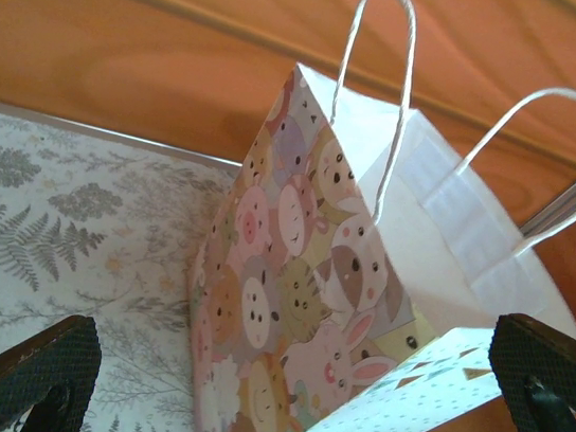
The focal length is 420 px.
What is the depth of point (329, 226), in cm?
22.3
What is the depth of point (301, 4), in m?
0.51
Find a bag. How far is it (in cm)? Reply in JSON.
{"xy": [304, 316], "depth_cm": 23.3}
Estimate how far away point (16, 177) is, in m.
0.44
